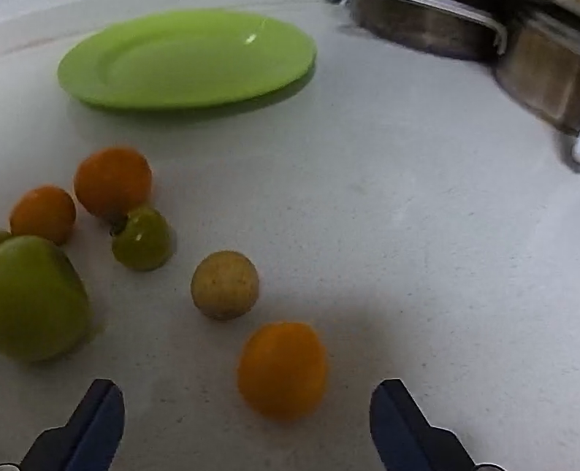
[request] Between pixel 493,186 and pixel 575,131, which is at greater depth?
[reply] pixel 575,131
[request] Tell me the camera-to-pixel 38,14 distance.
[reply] 0.400 m
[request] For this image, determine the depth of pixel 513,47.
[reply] 0.356 m
